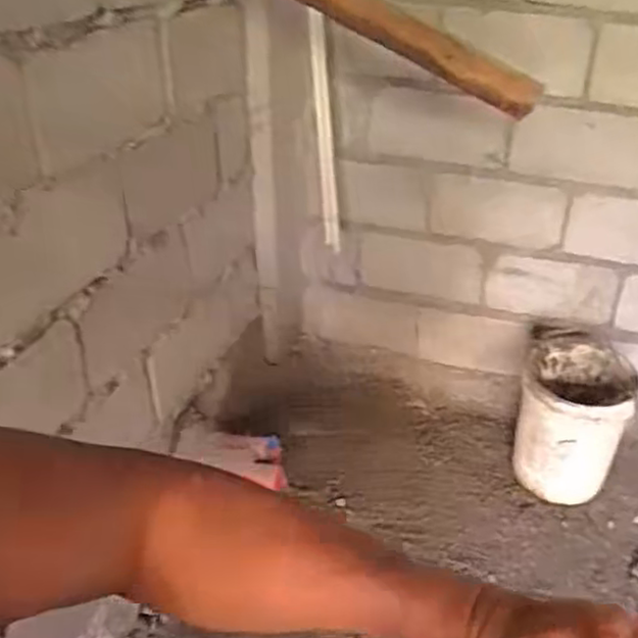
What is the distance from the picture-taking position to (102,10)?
126.1 centimetres

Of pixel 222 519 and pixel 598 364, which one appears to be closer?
pixel 222 519

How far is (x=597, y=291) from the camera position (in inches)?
75.11

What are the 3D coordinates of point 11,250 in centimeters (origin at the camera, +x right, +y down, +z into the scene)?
(-45.2, -10.6, 114.2)

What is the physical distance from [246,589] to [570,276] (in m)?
1.727

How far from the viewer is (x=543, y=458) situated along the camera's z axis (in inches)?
68.69

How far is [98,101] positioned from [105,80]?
40mm

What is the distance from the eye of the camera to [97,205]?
1.335 meters

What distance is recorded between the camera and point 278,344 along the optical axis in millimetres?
2400

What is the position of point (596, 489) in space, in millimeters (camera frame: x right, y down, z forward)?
(739, 451, 1718)

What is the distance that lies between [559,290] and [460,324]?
0.334 m

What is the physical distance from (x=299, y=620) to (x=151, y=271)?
1.217 m

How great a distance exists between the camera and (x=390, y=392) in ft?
6.950

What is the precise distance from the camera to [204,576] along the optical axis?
1.251 feet

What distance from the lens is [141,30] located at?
1.327m

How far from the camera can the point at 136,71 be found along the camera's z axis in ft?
4.413

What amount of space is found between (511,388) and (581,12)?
42.93 inches

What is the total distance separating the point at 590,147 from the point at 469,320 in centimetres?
65.3

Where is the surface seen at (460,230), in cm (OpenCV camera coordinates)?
(43.0, -26.4, 198.0)

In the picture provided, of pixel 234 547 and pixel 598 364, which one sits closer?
pixel 234 547
